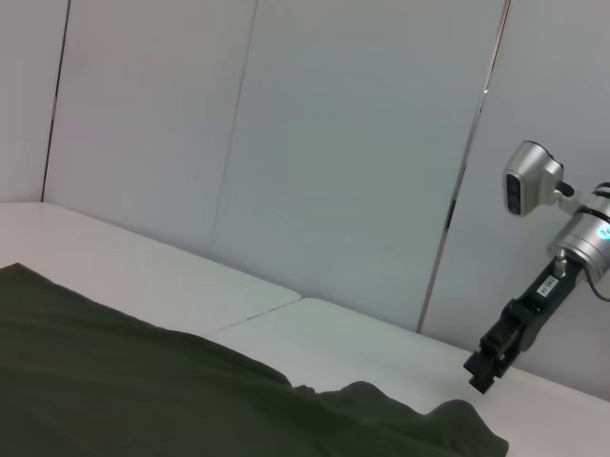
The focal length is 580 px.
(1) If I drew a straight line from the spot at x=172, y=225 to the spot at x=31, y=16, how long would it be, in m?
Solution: roughly 0.43 meters
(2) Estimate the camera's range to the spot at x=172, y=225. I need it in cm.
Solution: roughly 102 centimeters
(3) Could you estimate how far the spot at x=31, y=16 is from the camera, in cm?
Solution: roughly 100 centimeters
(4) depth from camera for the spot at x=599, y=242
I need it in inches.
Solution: roughly 23 inches
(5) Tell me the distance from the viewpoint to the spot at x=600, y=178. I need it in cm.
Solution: roughly 72 centimeters
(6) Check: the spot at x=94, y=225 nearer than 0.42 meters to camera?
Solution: nope
